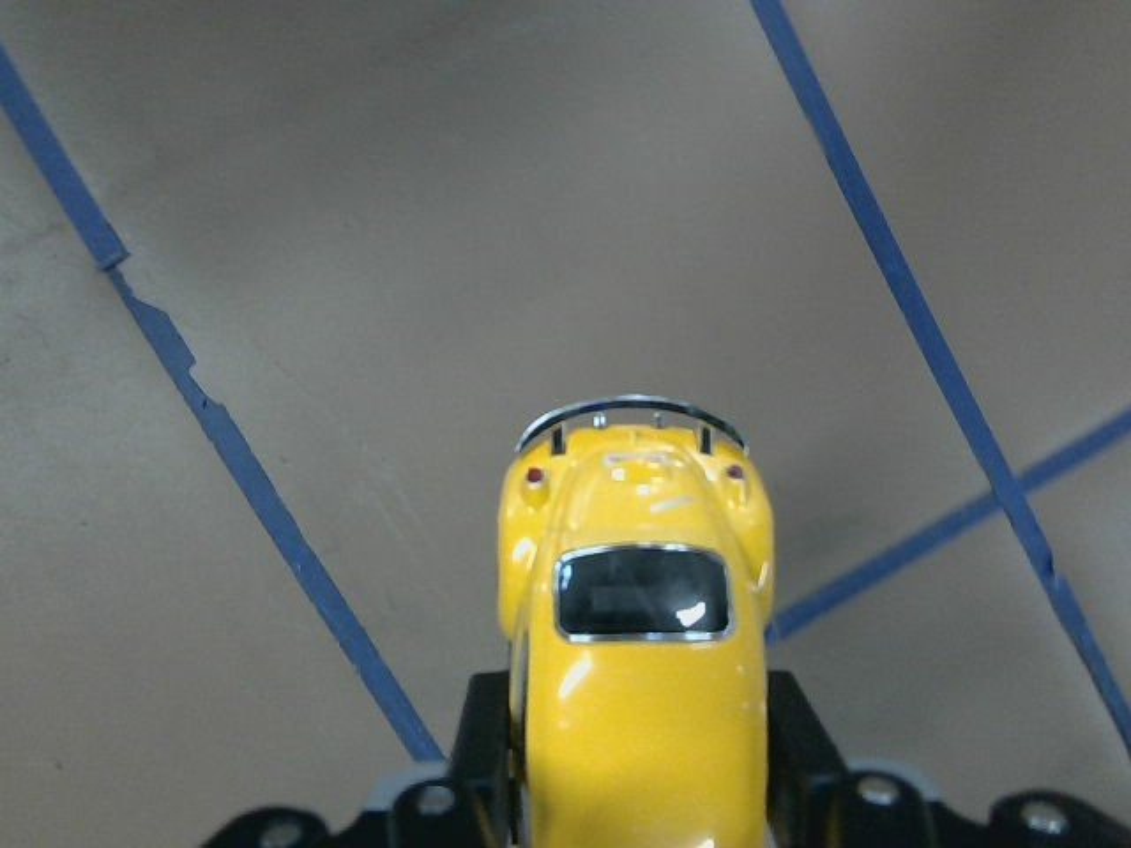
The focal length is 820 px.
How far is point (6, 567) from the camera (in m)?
0.28
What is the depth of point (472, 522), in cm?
29.4
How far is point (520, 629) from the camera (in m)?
0.13
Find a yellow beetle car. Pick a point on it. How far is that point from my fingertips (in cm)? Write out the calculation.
Where the fingertips would meet: pixel (629, 719), depth ≈ 16.0 cm
Yellow beetle car: pixel (638, 522), depth ≈ 12.6 cm
Forward = object depth − fingertip depth = 12.6 − 16.0 = -3.4 cm
Right of the fingertips ≈ -0.1 cm
Down from the fingertips ≈ -4.3 cm
Total distance = √(forward² + right² + down²) = √((-3.4)² + (-0.1)² + (-4.3)²) = 5.5 cm
